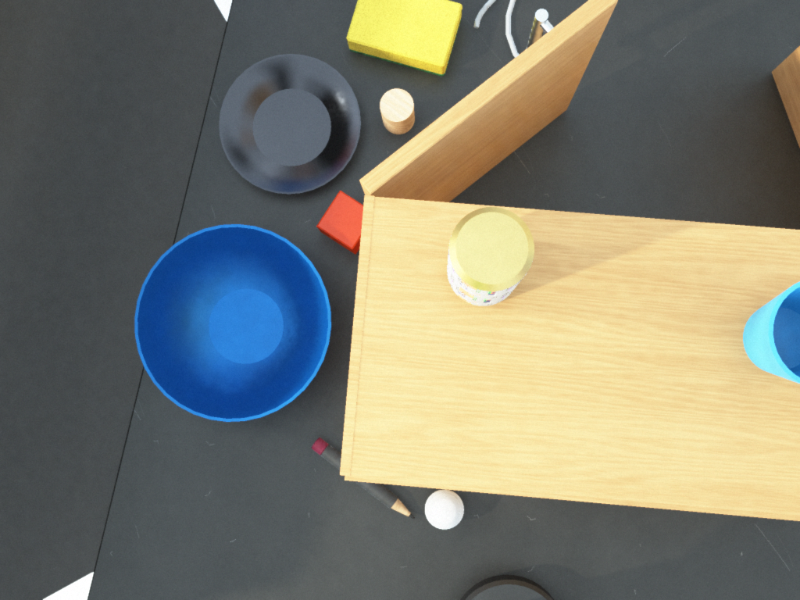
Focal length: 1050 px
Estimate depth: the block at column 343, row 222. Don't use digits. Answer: One thousand seventy-two millimetres.
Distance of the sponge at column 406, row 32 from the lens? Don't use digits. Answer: One thousand ninety-two millimetres.
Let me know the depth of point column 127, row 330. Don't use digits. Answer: One thousand seven hundred seventeen millimetres.
